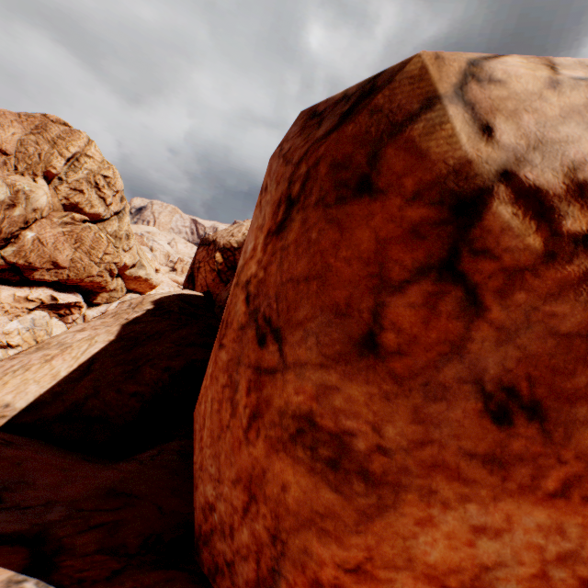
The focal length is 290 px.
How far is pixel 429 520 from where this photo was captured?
2457 mm

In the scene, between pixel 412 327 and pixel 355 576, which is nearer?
pixel 412 327

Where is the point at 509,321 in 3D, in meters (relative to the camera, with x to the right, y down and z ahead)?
(1.52, 0.19, 2.08)

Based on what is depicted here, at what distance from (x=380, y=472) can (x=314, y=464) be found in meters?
0.63

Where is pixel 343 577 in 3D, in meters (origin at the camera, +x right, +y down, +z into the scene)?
(0.46, 2.64, 2.74)

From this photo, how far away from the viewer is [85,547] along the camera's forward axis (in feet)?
15.4

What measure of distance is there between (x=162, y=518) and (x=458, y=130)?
779 centimetres

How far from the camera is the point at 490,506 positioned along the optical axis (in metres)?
2.32

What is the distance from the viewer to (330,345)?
2.64 meters

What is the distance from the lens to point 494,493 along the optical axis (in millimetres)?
2297

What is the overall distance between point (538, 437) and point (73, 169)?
57.3m

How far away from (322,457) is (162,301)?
16109 millimetres

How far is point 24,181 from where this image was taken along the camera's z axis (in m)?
37.0

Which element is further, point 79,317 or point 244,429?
point 79,317

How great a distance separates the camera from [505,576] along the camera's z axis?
7.83 ft

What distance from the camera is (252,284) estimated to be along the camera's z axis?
12.0 ft

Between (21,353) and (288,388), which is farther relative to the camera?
(21,353)

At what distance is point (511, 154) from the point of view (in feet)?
6.86

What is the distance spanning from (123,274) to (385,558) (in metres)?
58.1

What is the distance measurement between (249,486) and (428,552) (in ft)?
6.82

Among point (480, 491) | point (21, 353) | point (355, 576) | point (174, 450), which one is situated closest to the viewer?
point (480, 491)

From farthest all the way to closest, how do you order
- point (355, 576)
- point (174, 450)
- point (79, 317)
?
point (79, 317), point (174, 450), point (355, 576)

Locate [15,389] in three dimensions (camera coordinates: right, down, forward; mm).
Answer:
(-10070, 3434, 10617)
